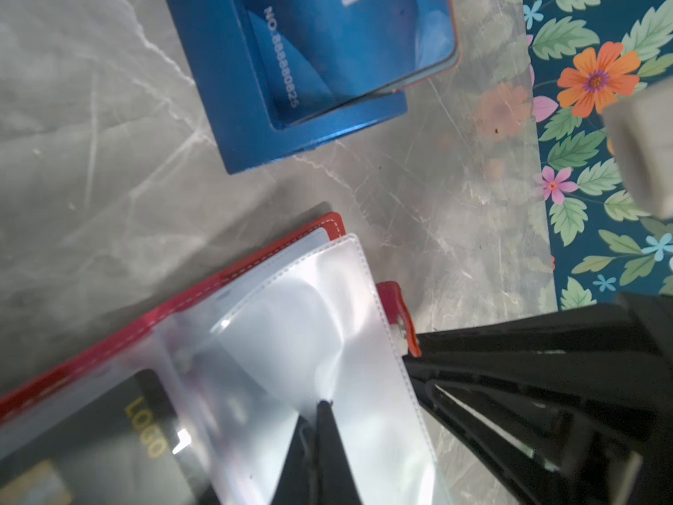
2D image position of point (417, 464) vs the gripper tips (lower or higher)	lower
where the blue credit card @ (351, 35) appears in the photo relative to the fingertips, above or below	above
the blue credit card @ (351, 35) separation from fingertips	4 inches
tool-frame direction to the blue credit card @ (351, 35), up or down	up
